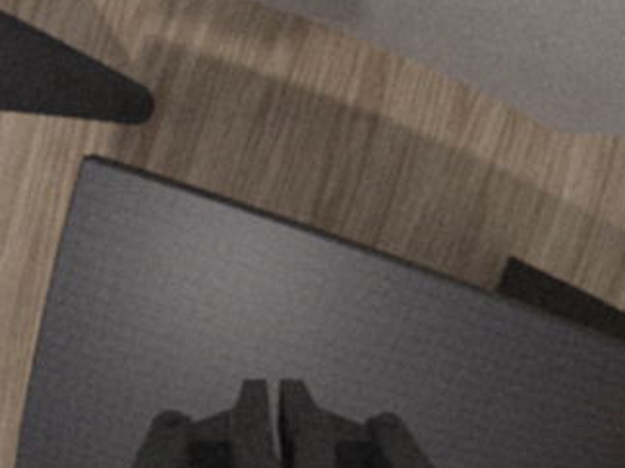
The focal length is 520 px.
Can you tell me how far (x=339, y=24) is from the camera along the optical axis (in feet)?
3.237

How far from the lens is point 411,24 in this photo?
2.741ft

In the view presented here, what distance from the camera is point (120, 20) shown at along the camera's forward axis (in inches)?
38.21

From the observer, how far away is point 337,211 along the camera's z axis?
1.109 metres

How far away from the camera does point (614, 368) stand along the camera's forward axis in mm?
350

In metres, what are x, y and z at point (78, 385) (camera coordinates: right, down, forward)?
(-0.147, 0.097, 0.295)

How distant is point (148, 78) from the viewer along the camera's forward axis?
39.45 inches

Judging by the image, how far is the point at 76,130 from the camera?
99.8cm

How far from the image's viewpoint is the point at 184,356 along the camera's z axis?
0.300 meters

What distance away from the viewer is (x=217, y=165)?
41.55 inches

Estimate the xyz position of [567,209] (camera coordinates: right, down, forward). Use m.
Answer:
(0.640, -0.062, 1.189)

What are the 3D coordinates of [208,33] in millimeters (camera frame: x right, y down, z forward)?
(-207, -418, 1003)
